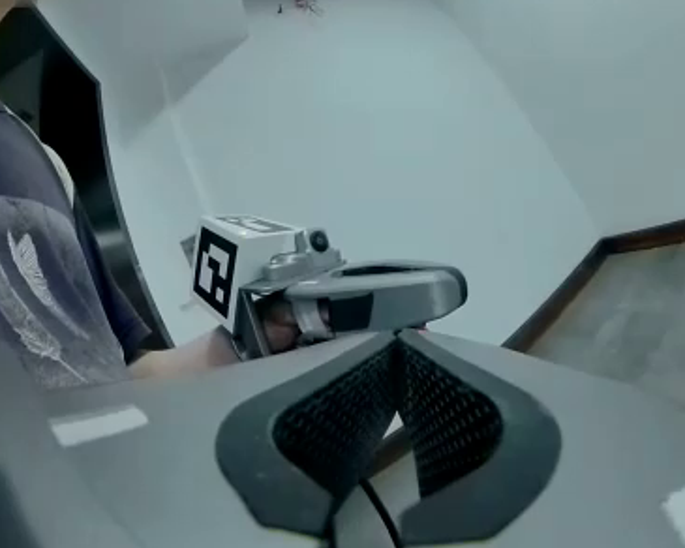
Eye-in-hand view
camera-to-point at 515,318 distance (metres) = 1.63
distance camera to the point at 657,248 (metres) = 1.19
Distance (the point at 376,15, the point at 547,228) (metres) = 2.11
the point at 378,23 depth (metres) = 1.59
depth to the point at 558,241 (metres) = 1.65
